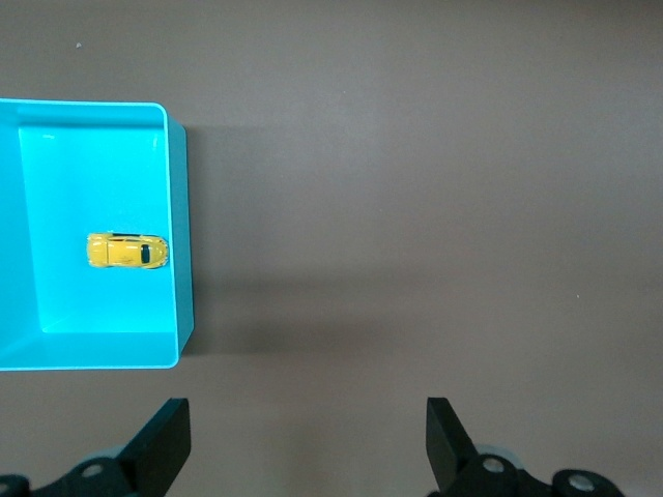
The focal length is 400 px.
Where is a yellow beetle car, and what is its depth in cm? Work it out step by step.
Pixel: (109, 249)
Endpoints: (126, 266), (128, 234)
Span in pixels = sqrt((128 - 126)**2 + (266 - 234)**2) = 32 px
Actual span ~ 4.4 cm
Depth = focal length * actual span / span in pixels = 400 * 4.4 / 32 = 55.0 cm
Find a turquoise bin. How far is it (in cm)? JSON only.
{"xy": [88, 168], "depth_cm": 55.3}
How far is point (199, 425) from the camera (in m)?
0.630
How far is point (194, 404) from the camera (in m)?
0.624
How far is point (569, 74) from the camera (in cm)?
56.8
